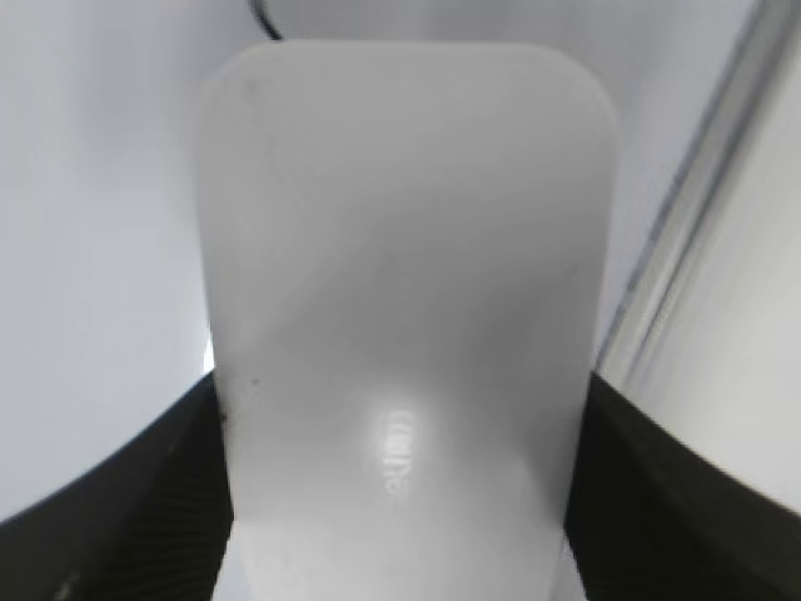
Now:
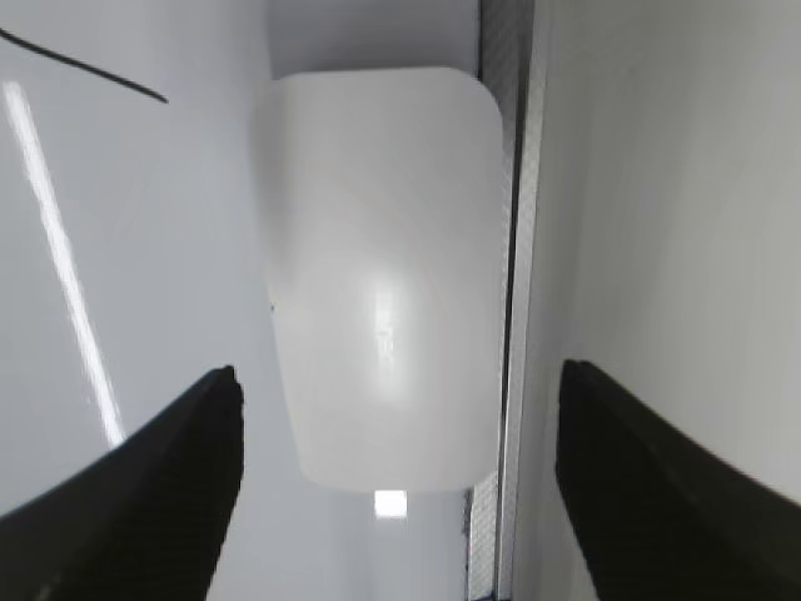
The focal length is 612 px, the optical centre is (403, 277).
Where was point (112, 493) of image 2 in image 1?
on the gripper
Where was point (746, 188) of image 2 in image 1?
out of view
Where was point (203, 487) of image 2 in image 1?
on the gripper
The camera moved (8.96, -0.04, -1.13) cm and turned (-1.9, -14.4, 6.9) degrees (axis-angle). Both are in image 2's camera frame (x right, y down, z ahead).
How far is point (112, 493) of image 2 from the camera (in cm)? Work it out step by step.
Match in image 1: it moves with the camera, so can't triangulate
Depth by eye: about 7.6 cm
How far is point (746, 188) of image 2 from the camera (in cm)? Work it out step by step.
Match in image 1: out of view, so can't triangulate
Depth by eye: about 18.8 cm
